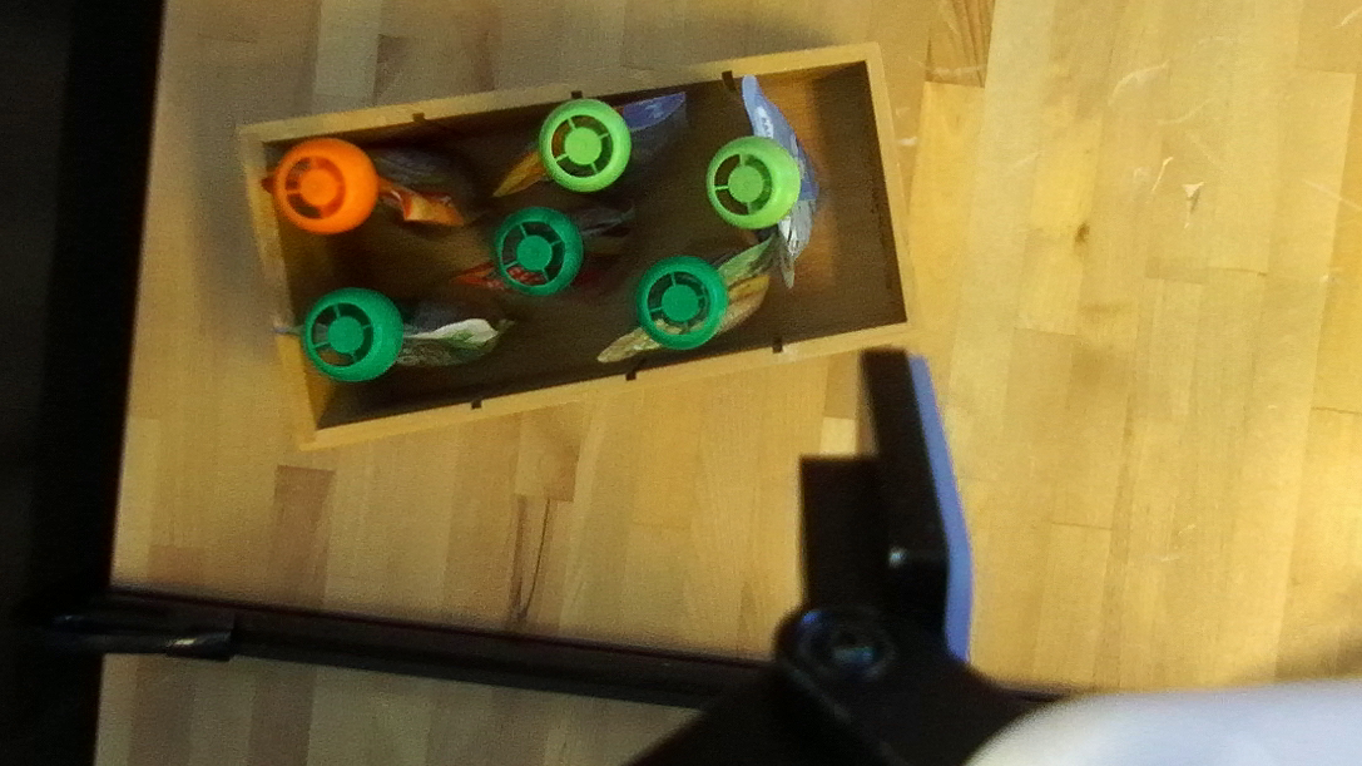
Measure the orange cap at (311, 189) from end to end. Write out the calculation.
Actual span ~ 3.5 cm
Edge pixels: (275, 200), (374, 171)
Apparent span = sqrt((374 - 275)**2 + (200 - 171)**2) = 103 px
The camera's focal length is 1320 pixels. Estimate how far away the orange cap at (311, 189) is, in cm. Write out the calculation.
Distance from the camera = focal length * actual span / apparent span = 1320 * 3.5 / 103 = 44.9 cm
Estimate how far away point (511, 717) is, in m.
0.631
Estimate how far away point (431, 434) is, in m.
0.624
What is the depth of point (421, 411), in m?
0.511
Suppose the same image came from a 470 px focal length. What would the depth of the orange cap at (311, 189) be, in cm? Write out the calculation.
Distance from the camera = focal length * actual span / apparent span = 470 * 3.5 / 103 = 16.0 cm
